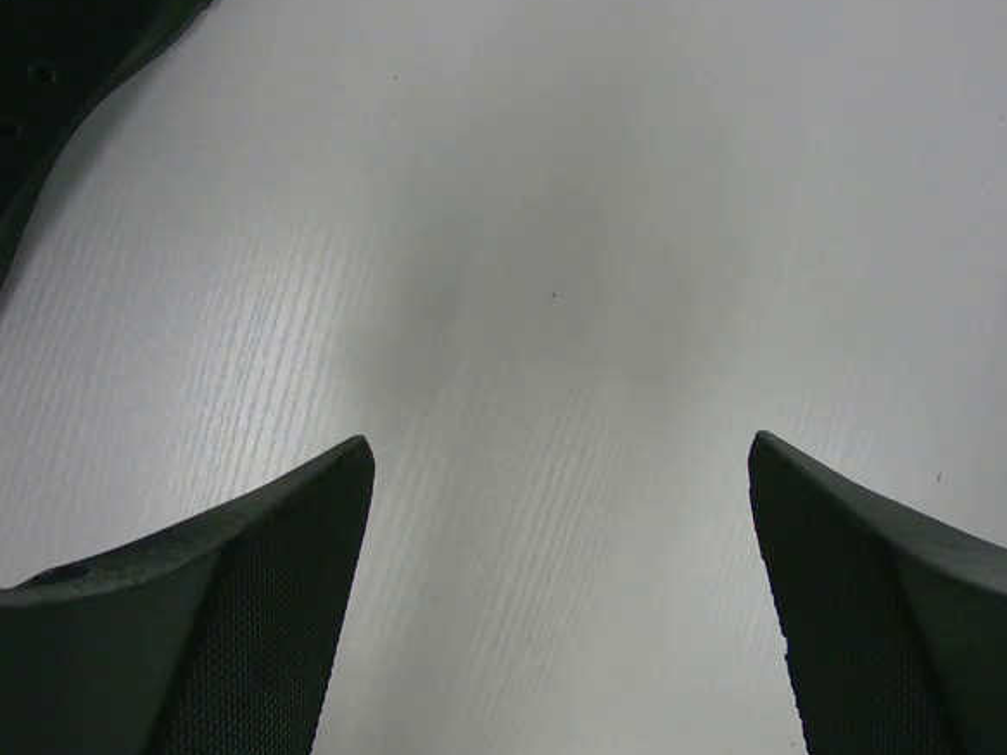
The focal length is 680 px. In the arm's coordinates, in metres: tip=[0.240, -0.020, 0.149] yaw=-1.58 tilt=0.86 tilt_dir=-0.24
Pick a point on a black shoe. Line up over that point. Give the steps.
Black shoe: at (87, 11)
Going straight down, the gripper lands at: (474, 391)
Offset right in the image ≈ -0.121 m
Offset up in the image ≈ 0.122 m
Image right, in the arm's axes = (cos(yaw), sin(yaw)) = (cos(-1.58), sin(-1.58)) = (-0.009, -1.000)
Image up, in the arm's axes = (-sin(yaw), cos(yaw)) = (1.000, -0.009)
Move = offset right * image right + offset up * image up = -0.121 * (-0.009, -1.000) + 0.122 * (1.000, -0.009) = (0.123, 0.120) m
Goal = tip + move = (0.240, -0.020) + (0.123, 0.120) = (0.363, 0.100) m
Length of the move = sqrt(0.123^2 + 0.120^2) = 0.172 m
Lined up before the move (within 0.02 m)? 0.172 >= 0.02, so no
